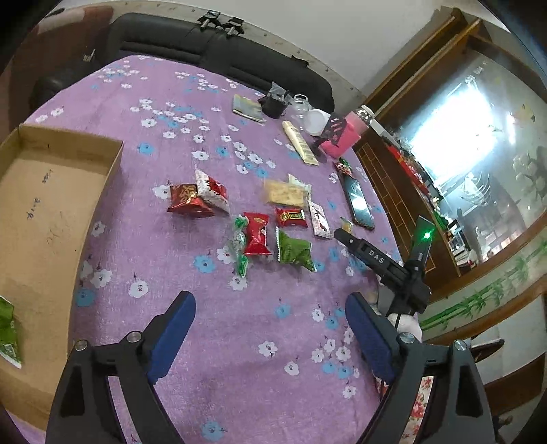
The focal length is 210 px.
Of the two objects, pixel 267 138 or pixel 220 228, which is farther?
pixel 267 138

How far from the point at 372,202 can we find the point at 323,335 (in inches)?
16.72

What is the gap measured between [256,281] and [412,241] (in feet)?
0.698

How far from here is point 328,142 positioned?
0.543 meters

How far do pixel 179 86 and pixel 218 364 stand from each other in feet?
1.799

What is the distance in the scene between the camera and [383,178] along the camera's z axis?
3.604 feet

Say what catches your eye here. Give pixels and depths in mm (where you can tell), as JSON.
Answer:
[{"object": "green packet", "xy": [293, 251], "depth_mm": 261}, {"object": "purple flowered table", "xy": [143, 218], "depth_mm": 198}, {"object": "cardboard box", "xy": [68, 143]}, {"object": "green twist", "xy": [238, 244], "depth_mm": 246}]

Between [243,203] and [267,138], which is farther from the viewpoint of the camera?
[267,138]

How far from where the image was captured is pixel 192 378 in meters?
0.144

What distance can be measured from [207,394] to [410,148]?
1.650 m

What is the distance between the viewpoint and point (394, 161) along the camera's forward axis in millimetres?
1031

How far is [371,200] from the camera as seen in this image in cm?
53.6

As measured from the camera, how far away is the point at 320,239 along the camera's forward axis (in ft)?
1.117

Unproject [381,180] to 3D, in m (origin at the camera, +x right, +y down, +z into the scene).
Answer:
(0.671, -0.330, 1.113)

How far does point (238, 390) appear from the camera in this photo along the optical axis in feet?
0.516

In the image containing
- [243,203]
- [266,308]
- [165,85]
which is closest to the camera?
[266,308]

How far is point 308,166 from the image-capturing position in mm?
455

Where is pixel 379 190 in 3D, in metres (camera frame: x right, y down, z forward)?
(0.653, -0.269, 1.110)
